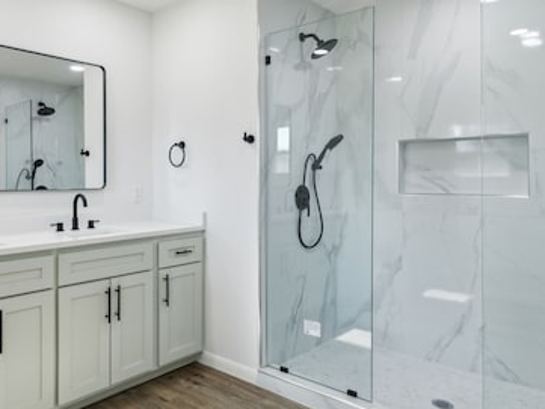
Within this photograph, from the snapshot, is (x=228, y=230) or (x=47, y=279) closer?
(x=47, y=279)

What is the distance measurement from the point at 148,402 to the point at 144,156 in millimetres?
1751

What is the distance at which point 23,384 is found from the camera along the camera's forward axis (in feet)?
7.23

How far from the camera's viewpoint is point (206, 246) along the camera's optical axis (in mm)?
3205

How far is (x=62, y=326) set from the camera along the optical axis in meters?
2.36

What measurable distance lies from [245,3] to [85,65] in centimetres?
119

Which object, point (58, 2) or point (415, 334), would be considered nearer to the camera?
point (58, 2)

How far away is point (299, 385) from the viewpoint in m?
2.76

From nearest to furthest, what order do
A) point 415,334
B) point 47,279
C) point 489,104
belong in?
point 47,279 → point 489,104 → point 415,334

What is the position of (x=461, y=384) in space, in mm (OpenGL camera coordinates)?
(1163, -1112, -2982)

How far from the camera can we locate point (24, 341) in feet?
7.22

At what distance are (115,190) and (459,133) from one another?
2490mm

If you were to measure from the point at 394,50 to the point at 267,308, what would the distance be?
2.11 meters

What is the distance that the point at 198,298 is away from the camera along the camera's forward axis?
3170 millimetres

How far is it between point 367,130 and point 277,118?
2.00 feet

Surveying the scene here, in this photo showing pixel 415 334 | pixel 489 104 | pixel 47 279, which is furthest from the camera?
pixel 415 334

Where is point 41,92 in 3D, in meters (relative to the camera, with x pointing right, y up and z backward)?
(-1.51, 0.73, -2.76)

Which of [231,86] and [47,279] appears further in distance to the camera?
[231,86]

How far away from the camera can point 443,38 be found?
10.5 feet

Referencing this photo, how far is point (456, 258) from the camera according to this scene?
3237 mm

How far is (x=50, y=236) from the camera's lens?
2596mm

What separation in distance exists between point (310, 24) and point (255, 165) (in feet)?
3.27

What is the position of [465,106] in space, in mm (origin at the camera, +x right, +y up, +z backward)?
(1306, 679, -3140)
